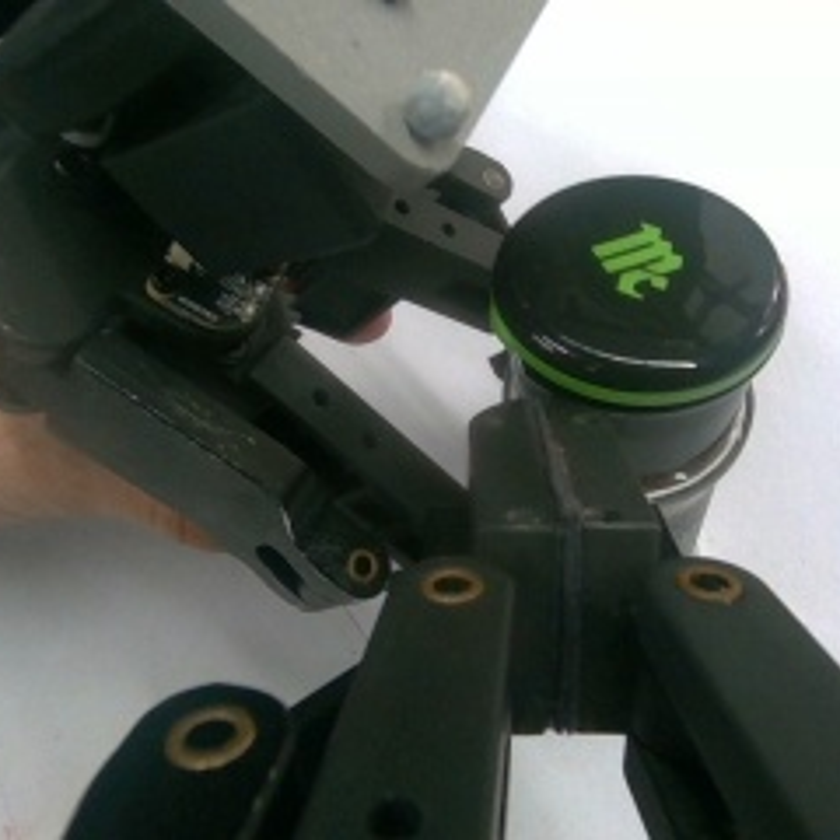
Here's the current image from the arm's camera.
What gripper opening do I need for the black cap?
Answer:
Roughly 0.039m.
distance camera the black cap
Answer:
It's about 0.103m away.
